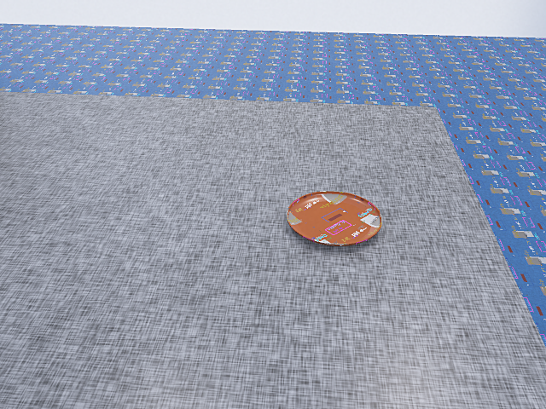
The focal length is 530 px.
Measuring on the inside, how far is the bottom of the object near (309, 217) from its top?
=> 1.0 cm
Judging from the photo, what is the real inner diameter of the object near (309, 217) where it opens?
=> 14.3 cm
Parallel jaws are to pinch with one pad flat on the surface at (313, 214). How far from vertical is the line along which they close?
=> 0°
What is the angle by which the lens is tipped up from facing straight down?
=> 57°
